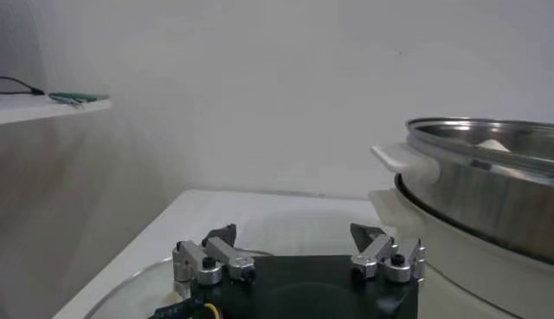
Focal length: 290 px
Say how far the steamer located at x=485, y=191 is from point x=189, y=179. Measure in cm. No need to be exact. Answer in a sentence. Measured point to point, the steamer located at x=485, y=191 and point x=189, y=179 are 60 cm apart.
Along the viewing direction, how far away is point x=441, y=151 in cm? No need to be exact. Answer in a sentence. The depth of point x=441, y=151 is 25 cm.
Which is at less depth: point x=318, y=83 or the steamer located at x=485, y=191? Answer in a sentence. Of point x=318, y=83 and the steamer located at x=485, y=191, nearest the camera position is the steamer located at x=485, y=191.
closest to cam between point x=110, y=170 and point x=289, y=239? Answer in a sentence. Checking point x=110, y=170 against point x=289, y=239, the one with less depth is point x=289, y=239.
